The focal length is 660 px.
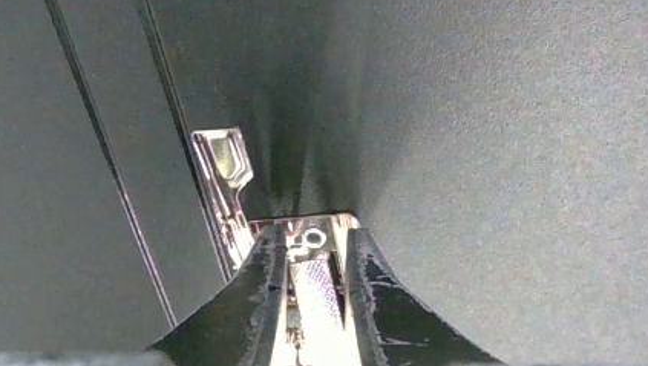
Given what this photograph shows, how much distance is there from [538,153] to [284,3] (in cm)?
7.0

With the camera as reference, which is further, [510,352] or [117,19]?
[510,352]

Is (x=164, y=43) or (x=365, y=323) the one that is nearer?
(x=365, y=323)

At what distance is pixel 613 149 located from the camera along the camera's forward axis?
0.154 m

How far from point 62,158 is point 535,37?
123 millimetres

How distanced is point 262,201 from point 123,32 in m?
0.054

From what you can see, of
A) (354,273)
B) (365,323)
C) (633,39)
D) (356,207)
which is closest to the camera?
(365,323)

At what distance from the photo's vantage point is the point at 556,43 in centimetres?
14.3

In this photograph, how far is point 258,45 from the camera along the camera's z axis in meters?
0.152

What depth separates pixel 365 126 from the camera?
157 mm

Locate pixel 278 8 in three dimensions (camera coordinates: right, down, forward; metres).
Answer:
(-0.010, -0.039, 0.147)

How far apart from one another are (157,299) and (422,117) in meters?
0.095

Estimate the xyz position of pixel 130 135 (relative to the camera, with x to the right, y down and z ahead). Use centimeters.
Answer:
(-5.0, -1.2, 16.9)

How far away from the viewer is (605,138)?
15.3cm

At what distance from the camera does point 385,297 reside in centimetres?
10.0

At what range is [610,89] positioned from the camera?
147mm

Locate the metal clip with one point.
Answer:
(319, 296)

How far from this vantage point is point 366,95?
0.505 ft
